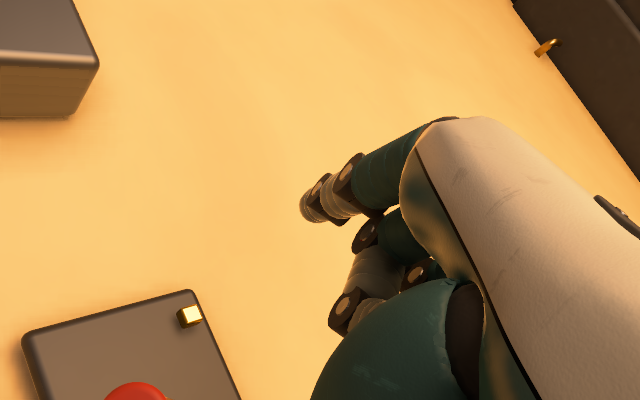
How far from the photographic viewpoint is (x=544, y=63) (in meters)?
1.21

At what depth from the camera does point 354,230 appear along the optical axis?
542mm

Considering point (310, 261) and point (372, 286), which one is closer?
point (372, 286)

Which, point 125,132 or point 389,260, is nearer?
point 389,260

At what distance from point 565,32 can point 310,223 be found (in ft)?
3.16

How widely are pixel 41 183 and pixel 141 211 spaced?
6.7cm

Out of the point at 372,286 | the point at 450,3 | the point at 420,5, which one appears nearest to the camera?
the point at 372,286

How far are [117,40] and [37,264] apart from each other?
0.729 feet

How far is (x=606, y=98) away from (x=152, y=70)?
100.9 centimetres

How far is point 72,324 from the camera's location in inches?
12.76

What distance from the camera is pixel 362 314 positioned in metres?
0.16

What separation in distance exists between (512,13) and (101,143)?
1.09 metres

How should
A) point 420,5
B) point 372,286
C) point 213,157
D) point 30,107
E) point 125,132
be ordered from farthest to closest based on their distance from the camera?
point 420,5 → point 213,157 → point 125,132 → point 30,107 → point 372,286

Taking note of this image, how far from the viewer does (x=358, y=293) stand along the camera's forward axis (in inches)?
6.62

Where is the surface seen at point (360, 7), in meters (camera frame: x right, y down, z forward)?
(0.056, -0.268, 0.814)

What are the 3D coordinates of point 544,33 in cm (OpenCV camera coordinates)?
(48.3, -35.8, 125.9)

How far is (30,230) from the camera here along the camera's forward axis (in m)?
0.35

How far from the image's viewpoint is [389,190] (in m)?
0.16

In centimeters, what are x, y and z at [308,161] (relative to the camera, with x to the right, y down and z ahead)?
(-1.1, -3.7, 55.6)

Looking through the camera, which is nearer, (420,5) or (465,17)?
(420,5)

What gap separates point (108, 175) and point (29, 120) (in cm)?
6.2

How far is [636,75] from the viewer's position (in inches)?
45.24

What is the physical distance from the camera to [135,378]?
0.33 meters
